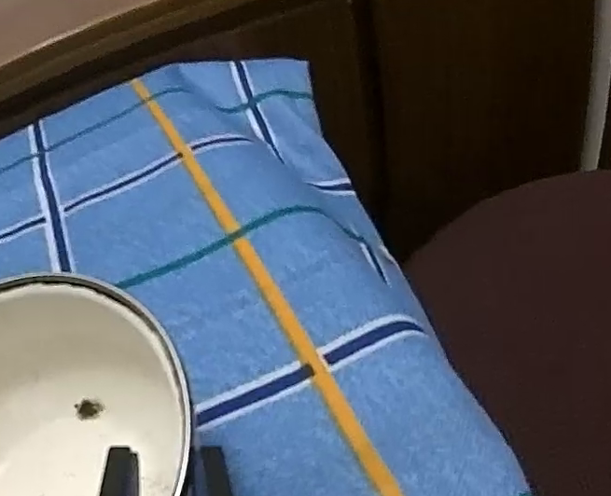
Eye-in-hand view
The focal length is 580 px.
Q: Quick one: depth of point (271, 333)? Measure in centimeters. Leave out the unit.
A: 21.1
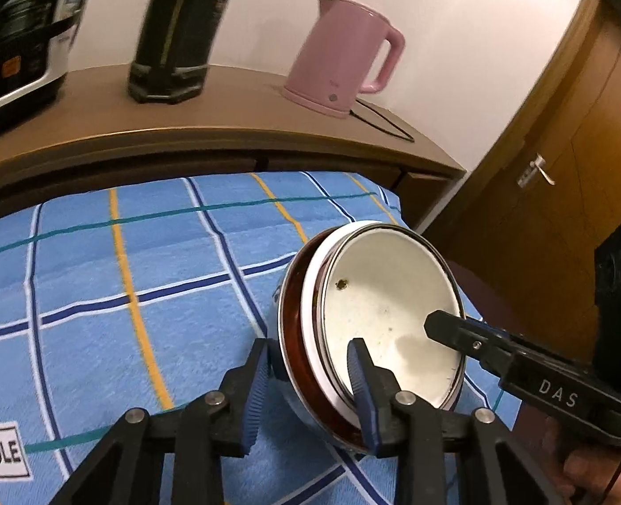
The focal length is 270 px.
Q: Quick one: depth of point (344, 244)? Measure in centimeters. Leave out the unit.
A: 12.6
